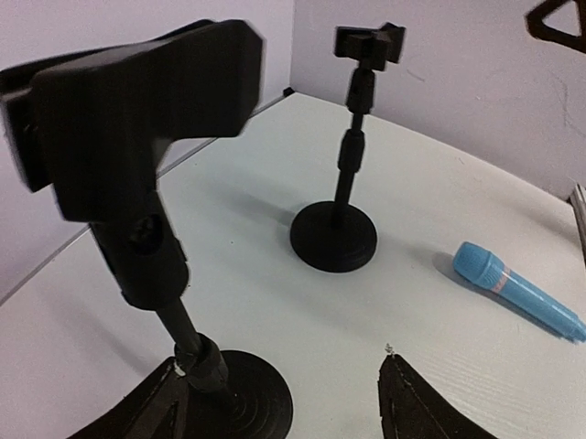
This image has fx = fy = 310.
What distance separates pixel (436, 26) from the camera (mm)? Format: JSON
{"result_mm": 496}
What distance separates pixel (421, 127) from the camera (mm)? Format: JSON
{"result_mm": 645}
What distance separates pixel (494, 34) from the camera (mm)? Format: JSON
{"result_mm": 437}
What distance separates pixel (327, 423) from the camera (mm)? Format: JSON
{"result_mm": 231}
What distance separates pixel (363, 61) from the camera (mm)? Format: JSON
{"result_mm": 224}
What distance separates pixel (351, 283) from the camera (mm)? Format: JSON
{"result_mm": 343}
